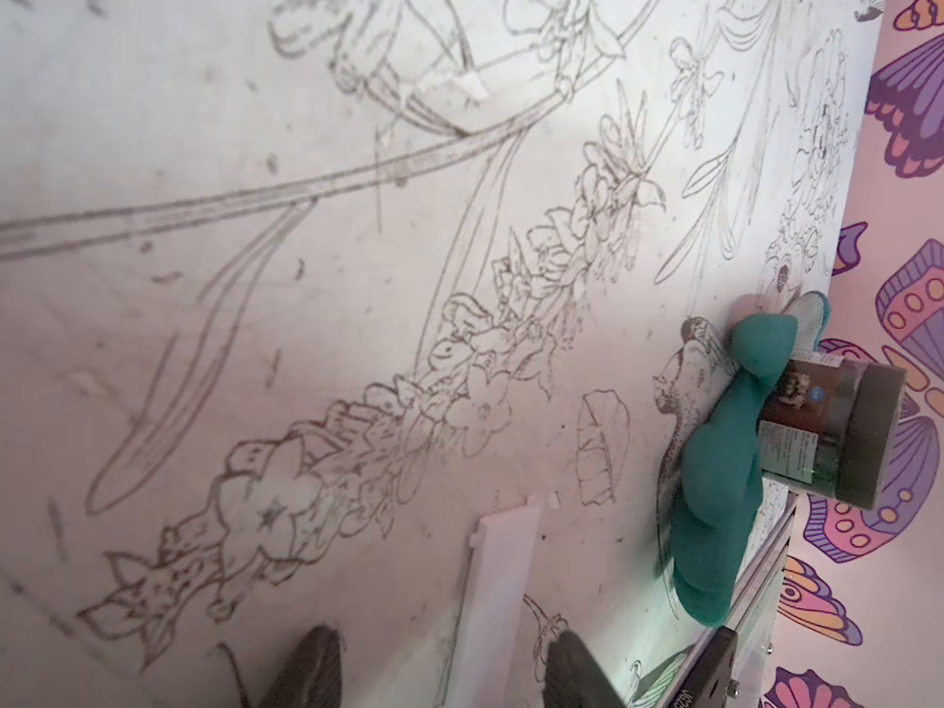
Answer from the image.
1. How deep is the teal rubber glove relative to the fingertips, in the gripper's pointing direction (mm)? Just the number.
98
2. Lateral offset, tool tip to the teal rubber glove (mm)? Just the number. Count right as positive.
104
